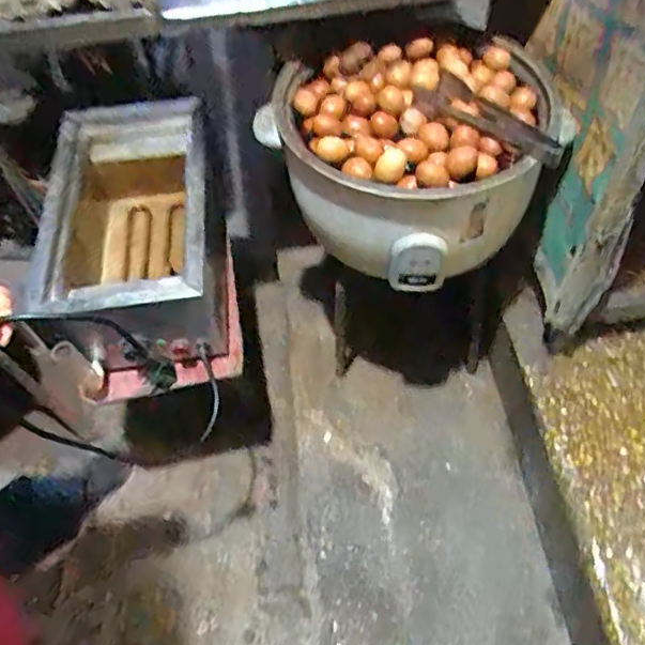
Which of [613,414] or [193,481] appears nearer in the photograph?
[613,414]

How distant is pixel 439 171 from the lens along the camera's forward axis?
32.56 inches

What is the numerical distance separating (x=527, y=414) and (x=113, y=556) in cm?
89.4

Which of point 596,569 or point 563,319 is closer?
point 596,569

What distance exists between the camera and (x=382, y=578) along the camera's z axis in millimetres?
1125

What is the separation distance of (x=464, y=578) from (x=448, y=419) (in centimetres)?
28.9

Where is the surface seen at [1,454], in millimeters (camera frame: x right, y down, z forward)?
(-685, 282, 1380)

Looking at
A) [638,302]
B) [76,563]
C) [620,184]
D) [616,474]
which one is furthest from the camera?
[76,563]

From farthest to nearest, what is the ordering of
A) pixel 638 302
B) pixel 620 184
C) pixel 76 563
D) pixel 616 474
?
pixel 76 563
pixel 638 302
pixel 616 474
pixel 620 184

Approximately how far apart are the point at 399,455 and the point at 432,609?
28.0cm

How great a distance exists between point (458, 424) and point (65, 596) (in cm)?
85.3

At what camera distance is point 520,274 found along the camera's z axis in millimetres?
1132

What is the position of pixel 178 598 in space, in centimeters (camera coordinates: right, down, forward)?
(-29.1, 56.1, 128.7)

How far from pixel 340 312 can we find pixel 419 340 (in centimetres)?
19.8

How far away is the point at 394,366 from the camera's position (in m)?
1.389

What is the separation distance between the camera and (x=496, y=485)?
113.8 cm

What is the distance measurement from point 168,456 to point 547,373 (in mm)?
837

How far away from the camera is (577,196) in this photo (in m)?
0.963

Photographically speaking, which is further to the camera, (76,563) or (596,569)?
(76,563)

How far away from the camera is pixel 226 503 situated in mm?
1369

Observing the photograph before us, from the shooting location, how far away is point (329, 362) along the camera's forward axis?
1367 mm

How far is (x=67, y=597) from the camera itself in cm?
127.3

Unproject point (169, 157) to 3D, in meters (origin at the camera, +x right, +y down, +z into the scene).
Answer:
(-0.289, -0.315, 1.190)
